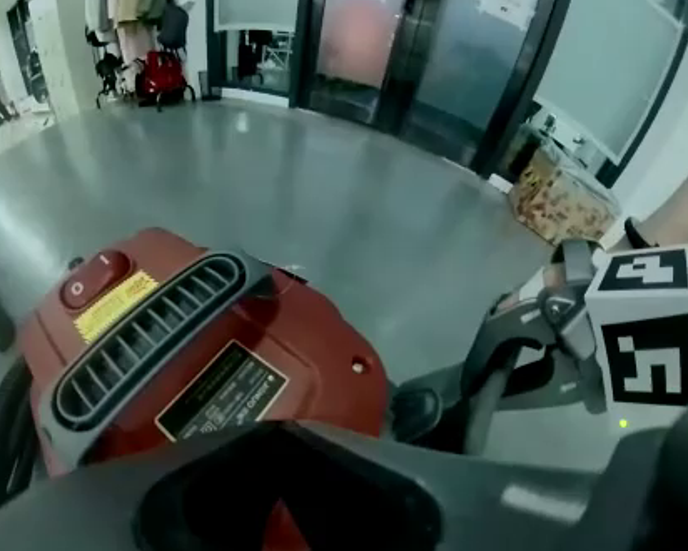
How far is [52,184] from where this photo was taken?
0.72 metres

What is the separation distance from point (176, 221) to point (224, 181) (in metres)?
0.31

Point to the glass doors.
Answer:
(438, 0)

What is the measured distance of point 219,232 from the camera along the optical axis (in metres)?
0.76

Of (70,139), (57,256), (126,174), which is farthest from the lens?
(70,139)

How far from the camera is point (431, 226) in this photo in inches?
42.68

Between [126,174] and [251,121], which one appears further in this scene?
[251,121]

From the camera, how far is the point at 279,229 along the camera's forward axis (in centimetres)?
83.3

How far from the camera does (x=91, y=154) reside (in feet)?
3.09

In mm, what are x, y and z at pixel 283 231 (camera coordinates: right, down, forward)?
(-202, -154, 834)

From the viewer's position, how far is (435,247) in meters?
0.99

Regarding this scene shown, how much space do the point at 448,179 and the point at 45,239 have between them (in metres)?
2.04

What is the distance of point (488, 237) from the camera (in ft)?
3.85

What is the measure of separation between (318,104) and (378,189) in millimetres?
1203

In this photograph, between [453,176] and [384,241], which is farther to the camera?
[453,176]

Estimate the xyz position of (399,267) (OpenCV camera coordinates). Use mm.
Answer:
(186, -26, 859)

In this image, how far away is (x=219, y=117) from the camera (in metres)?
1.47

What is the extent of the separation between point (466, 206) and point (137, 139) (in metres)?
1.95
